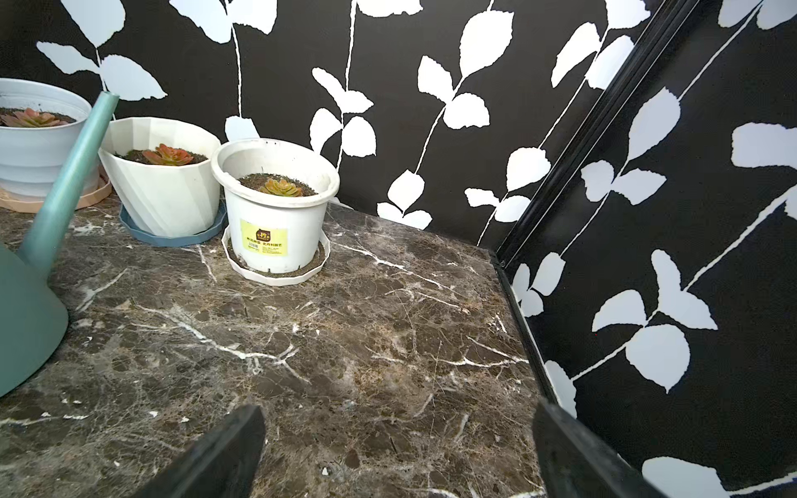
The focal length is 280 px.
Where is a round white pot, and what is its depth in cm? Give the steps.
Location: (275, 225)
Edge pixels: (228, 215), (338, 186)
Apparent span = √((338 − 228)² + (215 − 186)²) = 114 px
Physical span ≈ 15.4 cm
Depth = focal length × physical span ÷ apparent span = 280 × 15.4 ÷ 114 = 37.8 cm
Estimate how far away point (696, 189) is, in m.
0.38
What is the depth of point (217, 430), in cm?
7.7
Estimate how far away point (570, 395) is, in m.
0.49
